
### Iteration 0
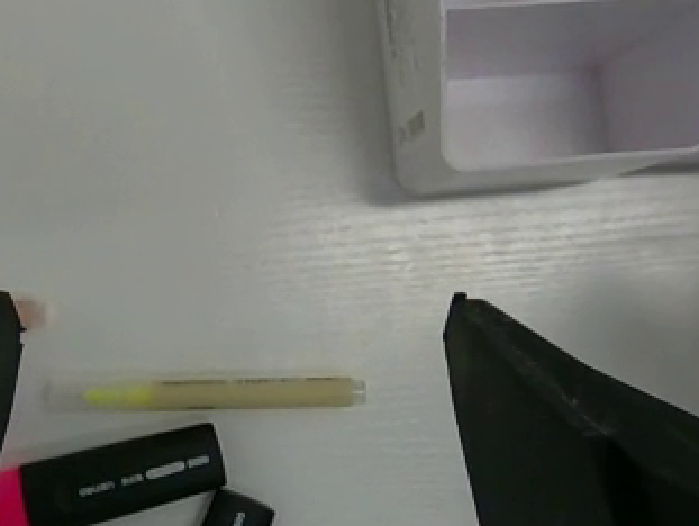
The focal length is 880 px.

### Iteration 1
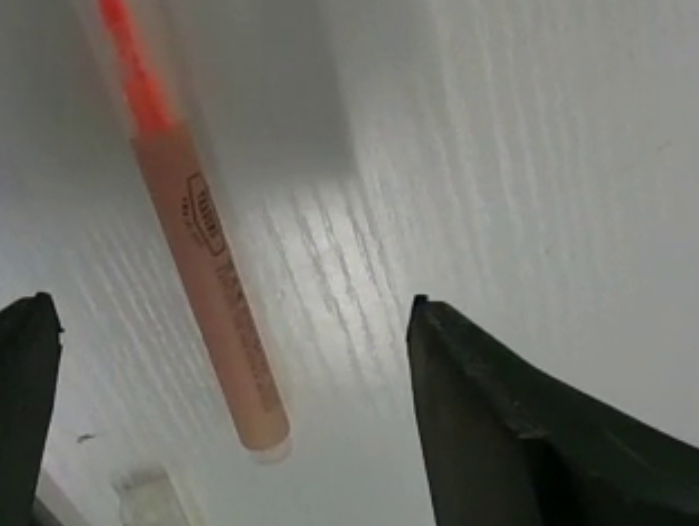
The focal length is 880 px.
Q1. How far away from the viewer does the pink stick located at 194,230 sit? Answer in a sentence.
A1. The range from the camera to the pink stick located at 194,230 is 17.2 centimetres.

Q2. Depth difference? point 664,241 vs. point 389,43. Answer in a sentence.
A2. The extra depth of point 664,241 over point 389,43 is 3.5 centimetres.

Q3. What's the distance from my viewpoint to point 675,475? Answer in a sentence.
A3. Point 675,475 lies at roughly 7.8 centimetres from the camera.

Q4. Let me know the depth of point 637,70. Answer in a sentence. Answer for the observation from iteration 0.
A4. The z-distance from the camera to point 637,70 is 33.7 centimetres.

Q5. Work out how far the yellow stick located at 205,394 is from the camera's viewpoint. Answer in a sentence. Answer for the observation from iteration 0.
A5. Looking through the camera, the yellow stick located at 205,394 is about 33.4 centimetres away.

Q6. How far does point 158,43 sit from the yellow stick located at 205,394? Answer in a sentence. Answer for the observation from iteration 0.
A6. Going straight from the yellow stick located at 205,394 to point 158,43 covers 13.9 centimetres.

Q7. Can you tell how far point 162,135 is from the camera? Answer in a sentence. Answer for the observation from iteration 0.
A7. Point 162,135 appears at a camera distance of 34.1 centimetres.

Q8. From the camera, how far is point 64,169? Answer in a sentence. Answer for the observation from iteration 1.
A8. The camera sees point 64,169 at a depth of 16.4 centimetres.

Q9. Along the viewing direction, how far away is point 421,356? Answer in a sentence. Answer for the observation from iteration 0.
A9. In camera coordinates, point 421,356 has a depth of 35.2 centimetres.

